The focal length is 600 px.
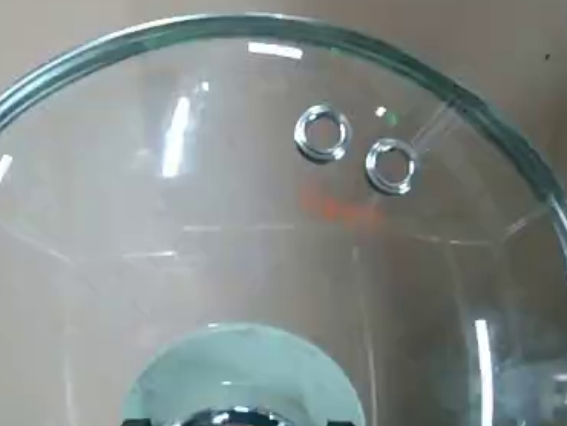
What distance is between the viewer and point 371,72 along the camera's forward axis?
0.694ft

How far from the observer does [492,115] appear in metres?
0.194

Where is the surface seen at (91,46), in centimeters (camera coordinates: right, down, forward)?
(-5.8, -5.0, 18.3)

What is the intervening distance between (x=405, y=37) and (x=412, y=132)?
162 millimetres

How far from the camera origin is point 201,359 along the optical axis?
146 mm

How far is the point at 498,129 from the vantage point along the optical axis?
7.65 inches

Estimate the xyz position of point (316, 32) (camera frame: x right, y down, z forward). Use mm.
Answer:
(10, -56, 190)

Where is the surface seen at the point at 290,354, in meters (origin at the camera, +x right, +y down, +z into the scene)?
(0.002, 0.036, 0.151)

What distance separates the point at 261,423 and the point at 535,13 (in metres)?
0.331

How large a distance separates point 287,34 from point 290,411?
0.377ft

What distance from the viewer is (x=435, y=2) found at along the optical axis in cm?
36.4

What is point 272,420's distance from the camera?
12.7 centimetres

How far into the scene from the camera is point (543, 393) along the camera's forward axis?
0.674ft

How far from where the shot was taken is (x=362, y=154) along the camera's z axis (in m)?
0.239

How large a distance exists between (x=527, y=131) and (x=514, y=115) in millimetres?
14

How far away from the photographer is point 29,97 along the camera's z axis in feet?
0.592

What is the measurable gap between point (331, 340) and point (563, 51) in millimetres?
230
